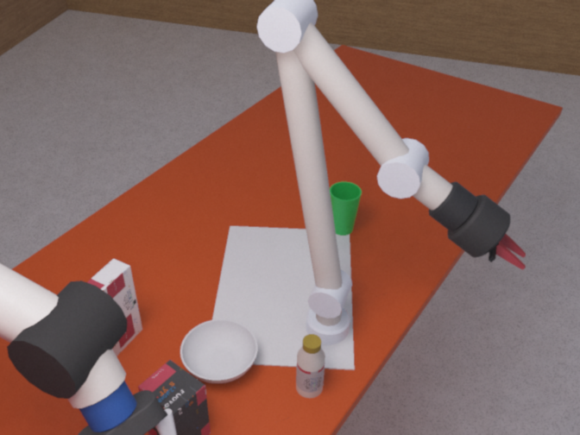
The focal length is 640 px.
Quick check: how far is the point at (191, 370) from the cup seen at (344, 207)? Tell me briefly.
Somewhere around 47.9 cm.
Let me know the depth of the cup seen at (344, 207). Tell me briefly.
Around 134.1 cm.
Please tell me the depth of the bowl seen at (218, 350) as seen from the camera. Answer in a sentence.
The camera is 114.5 cm from the bowl seen at (218, 350).
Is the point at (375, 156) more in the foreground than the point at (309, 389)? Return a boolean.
true
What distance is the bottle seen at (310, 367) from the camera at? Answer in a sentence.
The bottle seen at (310, 367) sits about 102.7 cm away.
